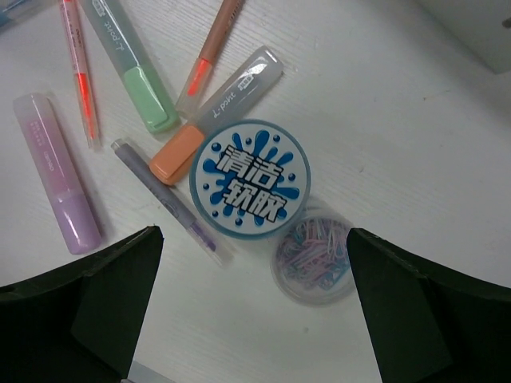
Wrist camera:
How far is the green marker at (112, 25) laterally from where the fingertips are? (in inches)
left by 3.7 inches
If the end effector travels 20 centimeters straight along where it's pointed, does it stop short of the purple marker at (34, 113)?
no
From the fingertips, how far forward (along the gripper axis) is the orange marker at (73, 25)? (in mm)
144 millimeters
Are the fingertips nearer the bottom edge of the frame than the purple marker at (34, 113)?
yes
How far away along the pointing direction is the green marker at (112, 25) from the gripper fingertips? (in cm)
13.6 centimeters
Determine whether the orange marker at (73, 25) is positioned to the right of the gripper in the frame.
no
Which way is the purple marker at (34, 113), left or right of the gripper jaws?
left
